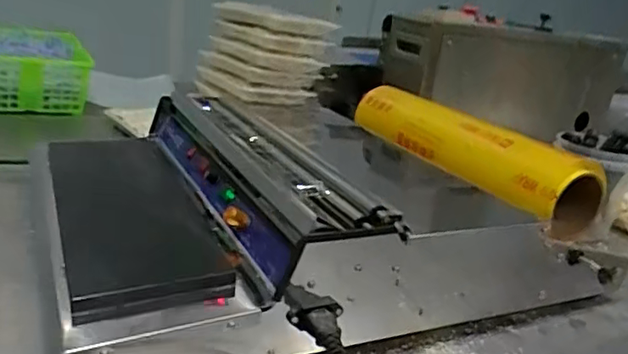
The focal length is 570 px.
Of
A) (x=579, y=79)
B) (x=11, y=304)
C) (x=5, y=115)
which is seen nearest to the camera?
(x=11, y=304)

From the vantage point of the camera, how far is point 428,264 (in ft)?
1.911

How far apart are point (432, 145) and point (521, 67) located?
466mm

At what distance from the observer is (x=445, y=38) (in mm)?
1038

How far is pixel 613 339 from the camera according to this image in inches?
22.85

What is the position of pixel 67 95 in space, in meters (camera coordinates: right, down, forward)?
(-0.437, -0.144, 1.003)

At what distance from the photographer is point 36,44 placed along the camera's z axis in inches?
44.52

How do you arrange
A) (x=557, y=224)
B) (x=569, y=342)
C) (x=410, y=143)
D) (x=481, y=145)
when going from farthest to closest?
(x=410, y=143), (x=481, y=145), (x=557, y=224), (x=569, y=342)

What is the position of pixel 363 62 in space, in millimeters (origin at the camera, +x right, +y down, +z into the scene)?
(106, -244, 1219)

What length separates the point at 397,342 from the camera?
20.65 inches

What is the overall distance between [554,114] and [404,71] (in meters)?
0.349

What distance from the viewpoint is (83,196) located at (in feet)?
2.339

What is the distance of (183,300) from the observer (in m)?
0.449

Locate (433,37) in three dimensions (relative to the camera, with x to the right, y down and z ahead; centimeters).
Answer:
(22.2, -25.9, 106.7)

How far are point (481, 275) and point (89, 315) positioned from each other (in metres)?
0.400

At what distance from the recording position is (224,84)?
1044 mm

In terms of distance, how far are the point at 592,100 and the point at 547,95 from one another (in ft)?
0.339

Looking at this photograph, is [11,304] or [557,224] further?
[557,224]

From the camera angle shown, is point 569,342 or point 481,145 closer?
point 569,342

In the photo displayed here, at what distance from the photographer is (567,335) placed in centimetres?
57.9

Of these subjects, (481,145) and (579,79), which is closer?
(481,145)

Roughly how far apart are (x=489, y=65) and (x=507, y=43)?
2.12 inches

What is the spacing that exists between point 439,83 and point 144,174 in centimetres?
63.5
